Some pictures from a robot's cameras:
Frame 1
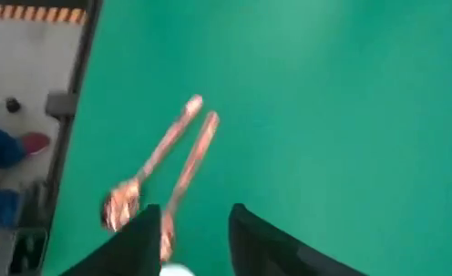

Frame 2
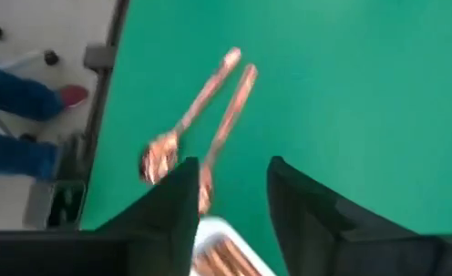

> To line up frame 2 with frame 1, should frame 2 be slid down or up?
down
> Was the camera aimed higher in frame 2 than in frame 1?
no
